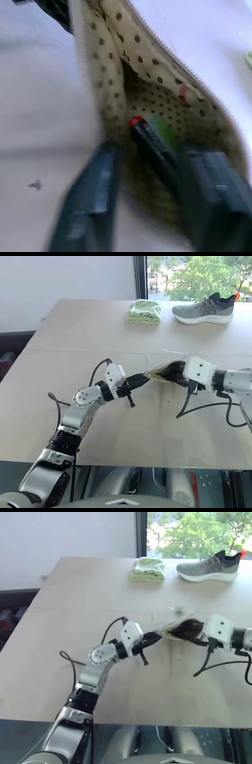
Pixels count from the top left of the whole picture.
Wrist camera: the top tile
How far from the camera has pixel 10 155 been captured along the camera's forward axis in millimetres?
149

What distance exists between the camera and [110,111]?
0.122 meters

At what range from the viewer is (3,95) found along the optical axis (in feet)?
0.551

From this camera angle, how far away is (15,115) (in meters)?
0.165

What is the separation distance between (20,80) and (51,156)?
0.075 meters

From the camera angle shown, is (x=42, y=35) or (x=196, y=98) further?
(x=42, y=35)

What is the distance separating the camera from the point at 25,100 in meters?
0.174

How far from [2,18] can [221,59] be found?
329mm

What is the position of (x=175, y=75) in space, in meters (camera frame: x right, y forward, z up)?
(0.026, 0.110, 0.027)

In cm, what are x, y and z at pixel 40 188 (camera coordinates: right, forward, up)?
(-6.1, 14.8, -4.5)

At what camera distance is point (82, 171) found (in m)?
0.070

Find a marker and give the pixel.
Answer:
[144, 134]

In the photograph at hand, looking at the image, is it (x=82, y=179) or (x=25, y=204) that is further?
(x=25, y=204)

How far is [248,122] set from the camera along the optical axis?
304 millimetres

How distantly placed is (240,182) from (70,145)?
138 millimetres

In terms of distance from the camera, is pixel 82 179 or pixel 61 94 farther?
pixel 61 94

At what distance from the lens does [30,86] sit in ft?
0.598

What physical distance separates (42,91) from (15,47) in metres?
0.052
